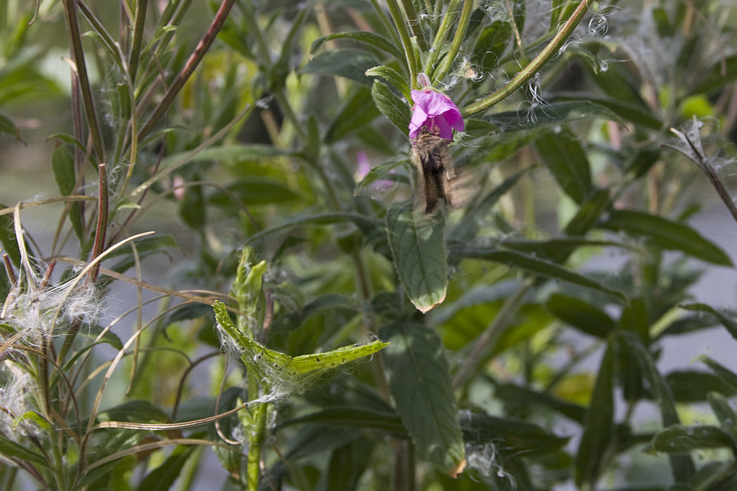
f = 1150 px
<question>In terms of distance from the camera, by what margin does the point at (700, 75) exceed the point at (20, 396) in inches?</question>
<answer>Around 5 inches, I think.</answer>
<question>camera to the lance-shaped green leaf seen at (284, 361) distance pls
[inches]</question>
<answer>The lance-shaped green leaf seen at (284, 361) sits about 10 inches away.</answer>
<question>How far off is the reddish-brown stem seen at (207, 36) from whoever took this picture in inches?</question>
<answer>12 inches or so.</answer>
